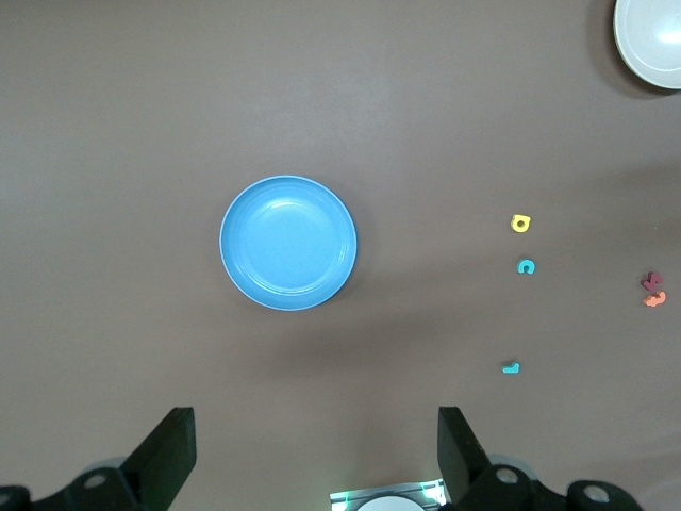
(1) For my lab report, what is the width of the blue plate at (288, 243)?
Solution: Approx. 7.8 in
